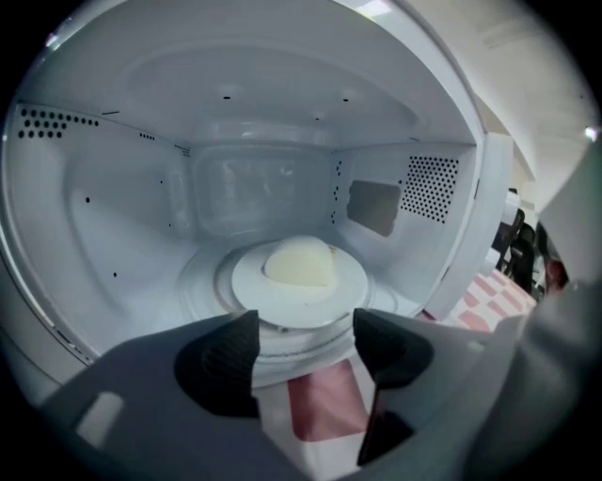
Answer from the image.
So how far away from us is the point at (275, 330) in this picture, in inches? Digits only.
4.1
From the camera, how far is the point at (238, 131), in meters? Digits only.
0.193
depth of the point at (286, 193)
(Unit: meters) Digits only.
0.301
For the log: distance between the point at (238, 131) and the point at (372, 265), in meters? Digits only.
0.316
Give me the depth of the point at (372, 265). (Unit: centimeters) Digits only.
21.2
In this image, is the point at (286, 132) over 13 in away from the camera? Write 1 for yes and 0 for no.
0
